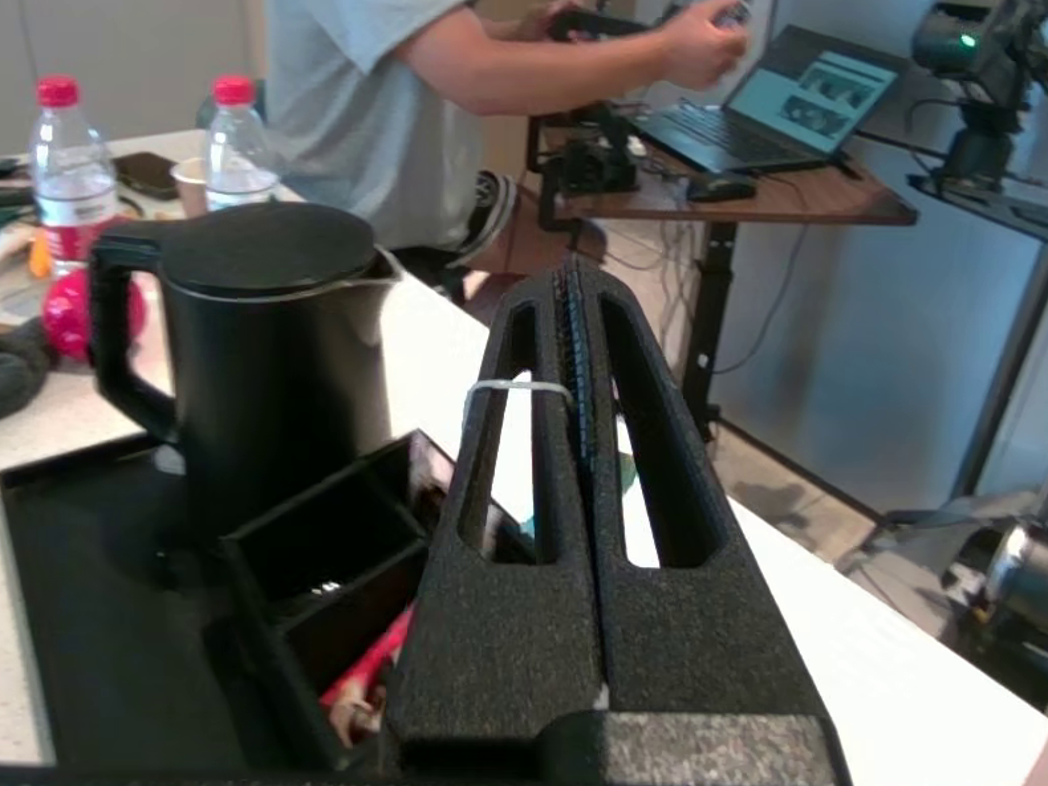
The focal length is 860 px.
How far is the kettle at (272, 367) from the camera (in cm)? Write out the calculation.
Real span ≈ 16.6 cm
Edge pixels: (185, 221), (334, 470)
Apparent span = √((334 - 185)² + (470 - 221)²) = 290 px
Distance from the camera = focal length · real span / apparent span = 860 · 16.6 / 290 = 49.2 cm
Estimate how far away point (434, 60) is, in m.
1.092
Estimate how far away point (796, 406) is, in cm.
185.5
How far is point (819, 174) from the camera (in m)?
1.330
